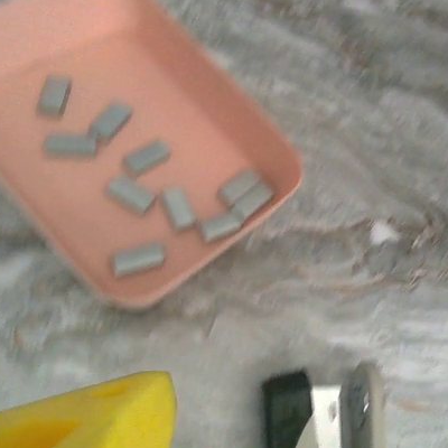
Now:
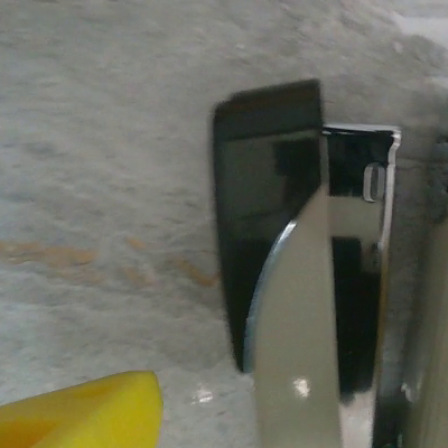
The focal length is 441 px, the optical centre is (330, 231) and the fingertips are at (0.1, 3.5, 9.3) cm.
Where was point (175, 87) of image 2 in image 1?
[233, 376]
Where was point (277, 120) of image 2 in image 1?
[293, 387]
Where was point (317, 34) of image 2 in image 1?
[296, 346]
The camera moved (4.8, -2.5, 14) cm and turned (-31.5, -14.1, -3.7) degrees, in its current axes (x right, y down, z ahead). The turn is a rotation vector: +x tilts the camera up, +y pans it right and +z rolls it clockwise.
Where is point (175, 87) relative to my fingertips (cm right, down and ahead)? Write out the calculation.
Same point in image 1: (233, 376)
Lens distortion: small
With the camera's turn undone = (233, 376) rotated by (31.5, 14.1, 3.7) degrees = (346, 122)
Disparity in x = 346 - 175 = 171 px
Pixels from centre = 346 - 330 = 16 px
Depth = (focal length × move right - pixels from centre × move ahead) / disparity = (441 × 4.8 - 16 × 14) / 171 = (2116.8 - 224) / 171 = 1892.8 / 171 = 11.1 cm
Right of the camera = (x - centre x) × depth / focal length = (175 - 330) × 11.1 / 441 = -3.9 cm
Down from the camera = (y - centre y) × depth / focal length = (87 - 231) × 11.1 / 441 = -3.6 cm
From the fingertips = (right, down, depth) - fingertips = (-3.9, -3.6, 11.1) - (0.1, 3.5, 9.3) = (-4.0, -7.1, 1.8) cm
Between the fingers? no
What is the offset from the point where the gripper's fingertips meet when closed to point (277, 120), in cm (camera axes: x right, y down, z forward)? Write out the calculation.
Same point in image 1: (293, 387)
Lens distortion: small
With the camera's turn undone = (293, 387) rotated by (31.5, 14.1, 3.7) degrees = (403, 137)
Disparity in x = 403 - 277 = 126 px
Pixels from centre = 403 - 330 = 73 px
Depth = (focal length × move right - pixels from centre × move ahead) / disparity = (441 × 4.8 - 73 × 14) / 126 = (2116.8 - 1022) / 126 = 1094.8 / 126 = 8.7 cm
Right of the camera = (x - centre x) × depth / focal length = (277 - 330) × 8.7 / 441 = -1.0 cm
Down from the camera = (y - centre y) × depth / focal length = (120 - 231) × 8.7 / 441 = -2.2 cm
From the fingertips = (right, down, depth) - fingertips = (-1.0, -2.2, 8.7) - (0.1, 3.5, 9.3) = (-1.1, -5.7, -0.6) cm
Between the fingers? no
